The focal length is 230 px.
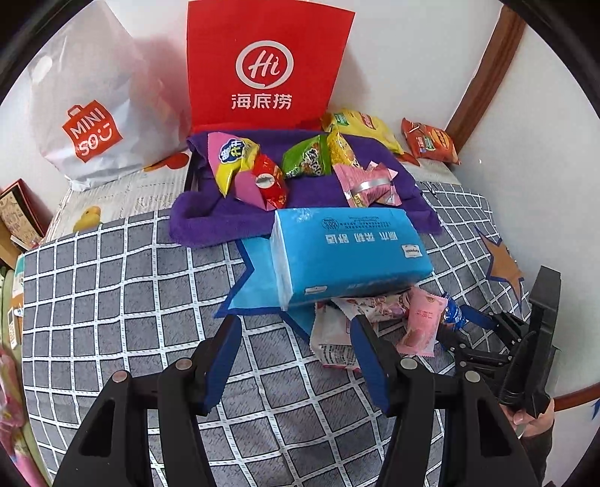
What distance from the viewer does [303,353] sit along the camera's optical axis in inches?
7.97

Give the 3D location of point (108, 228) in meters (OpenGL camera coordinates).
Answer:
(-0.239, 0.041, -0.220)

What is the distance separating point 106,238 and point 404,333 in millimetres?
374

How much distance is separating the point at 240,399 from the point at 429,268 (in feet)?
0.73

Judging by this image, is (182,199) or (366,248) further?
(182,199)

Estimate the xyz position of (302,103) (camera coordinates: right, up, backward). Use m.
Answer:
(0.011, 0.254, -0.311)

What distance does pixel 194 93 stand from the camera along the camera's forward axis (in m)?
0.25

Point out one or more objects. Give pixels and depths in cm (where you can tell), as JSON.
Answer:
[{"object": "purple towel", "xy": [303, 187], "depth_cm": 31.5}, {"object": "white snack packet", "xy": [332, 343], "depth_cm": 19.9}, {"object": "grey checked bedspread", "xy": [112, 299], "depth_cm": 18.9}, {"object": "pink snack packet", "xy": [421, 321], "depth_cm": 21.3}, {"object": "white shopping bag", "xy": [89, 97]}, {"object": "blue tissue pack", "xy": [348, 251], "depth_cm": 19.8}]

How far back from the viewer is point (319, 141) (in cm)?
28.7

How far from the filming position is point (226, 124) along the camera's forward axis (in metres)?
0.32

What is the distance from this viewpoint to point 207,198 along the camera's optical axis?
0.851 ft

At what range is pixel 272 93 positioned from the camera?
287mm

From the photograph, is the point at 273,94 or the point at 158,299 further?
the point at 273,94

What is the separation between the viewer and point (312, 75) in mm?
267

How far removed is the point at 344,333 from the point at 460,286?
210 mm

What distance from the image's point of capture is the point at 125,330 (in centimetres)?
17.7

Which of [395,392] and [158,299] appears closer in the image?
[395,392]

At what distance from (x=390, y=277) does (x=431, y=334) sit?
0.09 metres
